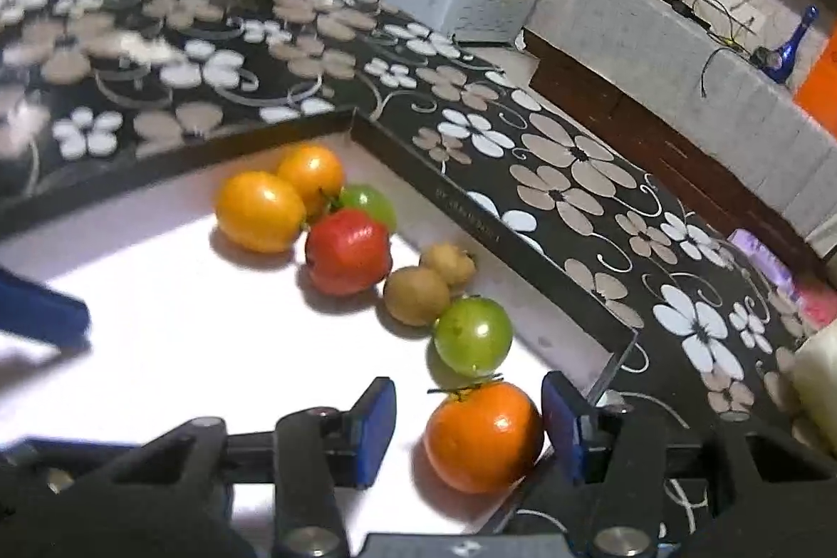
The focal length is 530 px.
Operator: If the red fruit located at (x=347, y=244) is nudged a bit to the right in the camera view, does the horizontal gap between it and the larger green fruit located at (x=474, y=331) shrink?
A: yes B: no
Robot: A
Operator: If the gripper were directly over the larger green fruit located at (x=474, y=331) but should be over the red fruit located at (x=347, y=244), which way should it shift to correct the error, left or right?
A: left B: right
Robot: A
